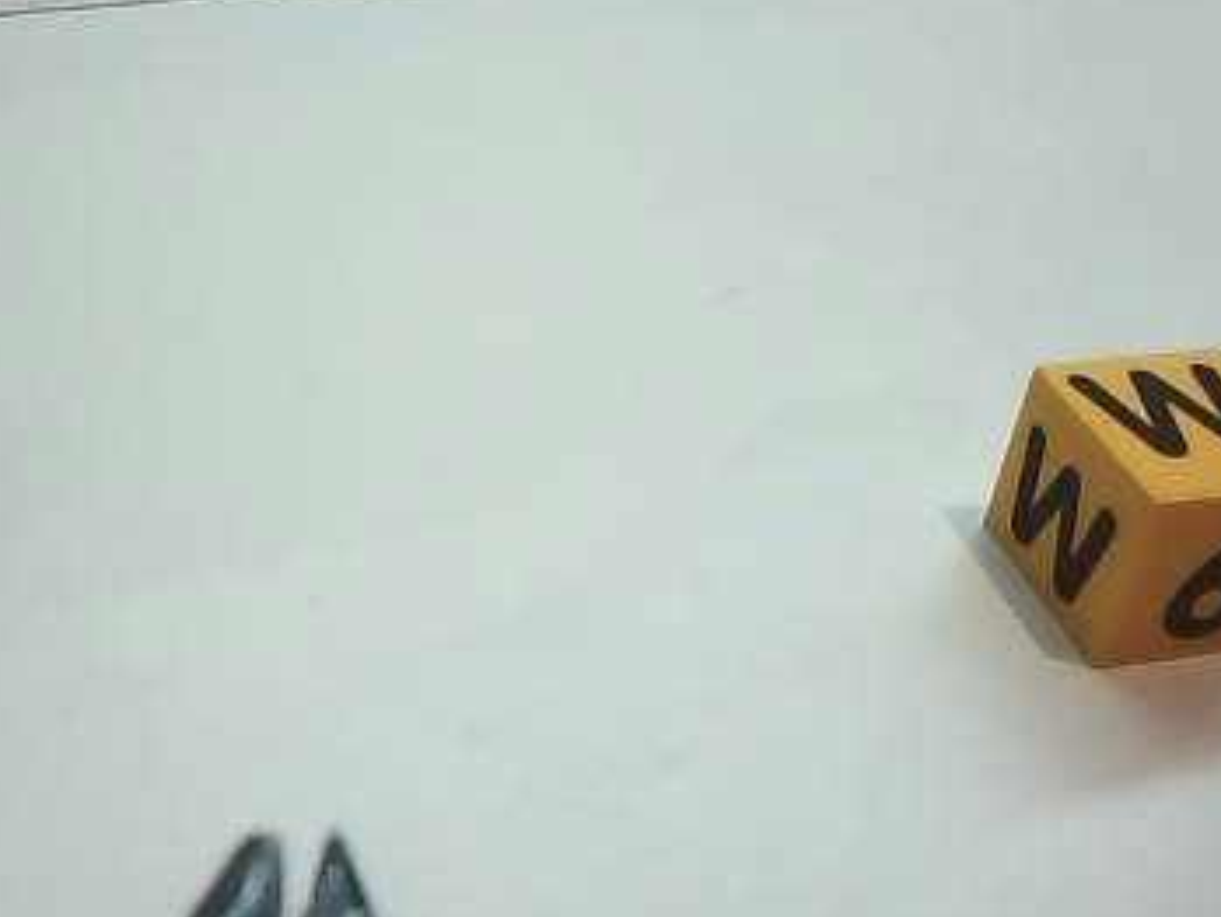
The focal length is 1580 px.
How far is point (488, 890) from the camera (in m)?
0.302
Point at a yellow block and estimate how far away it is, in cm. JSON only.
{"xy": [1163, 509], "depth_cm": 33.4}
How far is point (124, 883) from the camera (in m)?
0.299
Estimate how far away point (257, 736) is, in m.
0.330
